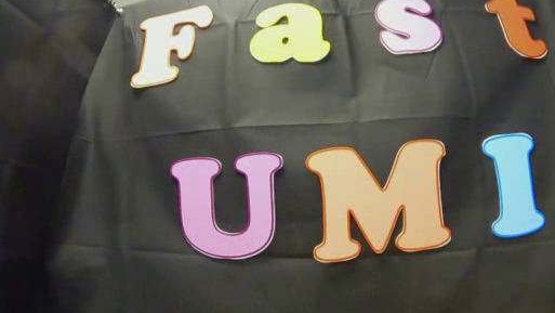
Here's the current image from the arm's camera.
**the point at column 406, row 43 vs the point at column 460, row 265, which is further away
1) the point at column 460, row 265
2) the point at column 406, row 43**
2

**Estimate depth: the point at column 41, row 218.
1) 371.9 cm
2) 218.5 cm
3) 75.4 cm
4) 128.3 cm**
3

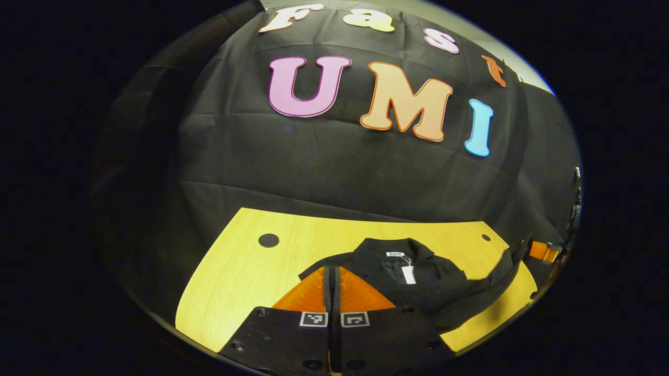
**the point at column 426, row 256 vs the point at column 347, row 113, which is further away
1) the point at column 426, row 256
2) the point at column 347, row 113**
2

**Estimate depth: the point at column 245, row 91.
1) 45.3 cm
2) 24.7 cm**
1

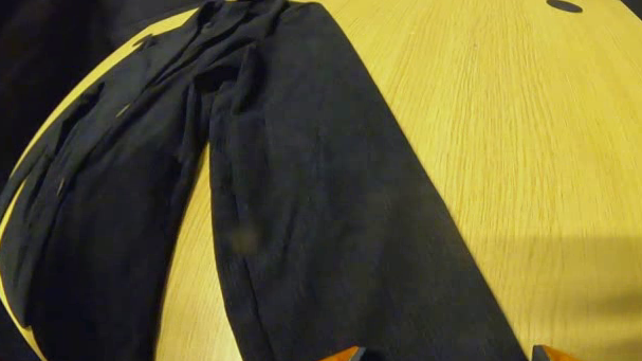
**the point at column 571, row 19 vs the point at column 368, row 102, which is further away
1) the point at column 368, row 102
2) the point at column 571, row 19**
2

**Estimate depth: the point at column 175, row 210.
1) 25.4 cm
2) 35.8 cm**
1

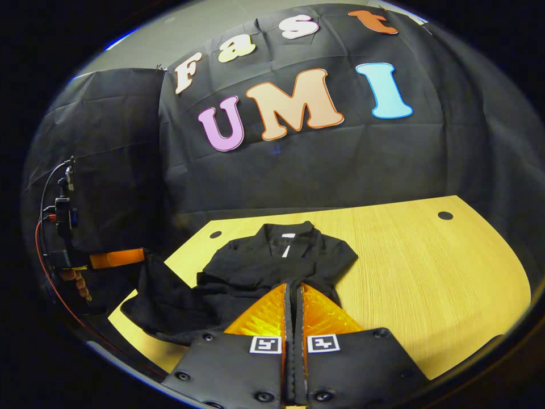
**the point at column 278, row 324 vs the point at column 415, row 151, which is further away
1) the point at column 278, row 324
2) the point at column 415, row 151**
2

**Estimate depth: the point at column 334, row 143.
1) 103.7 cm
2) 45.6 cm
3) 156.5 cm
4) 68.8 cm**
4

